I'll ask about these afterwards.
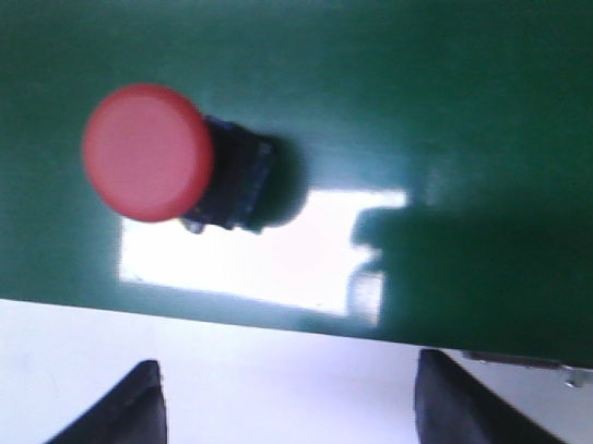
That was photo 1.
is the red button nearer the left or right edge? left
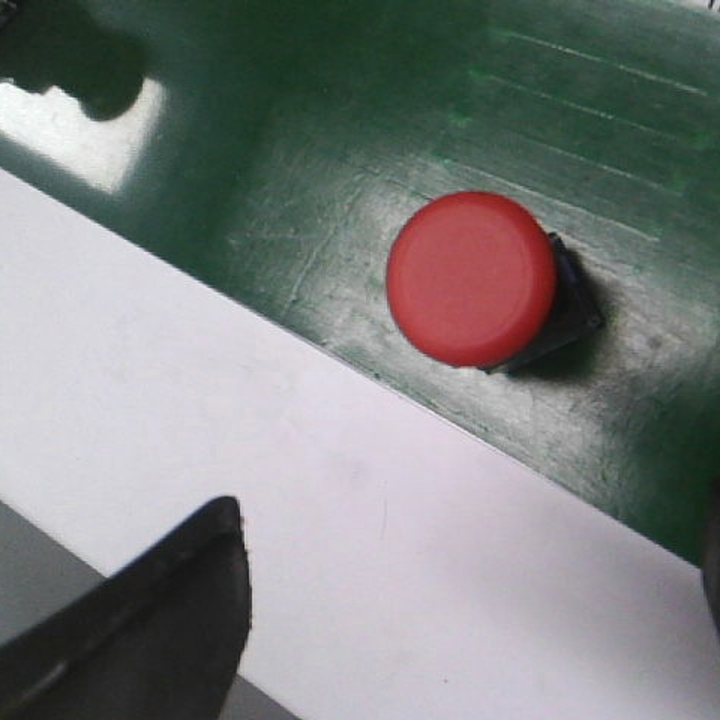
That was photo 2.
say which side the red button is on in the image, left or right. right
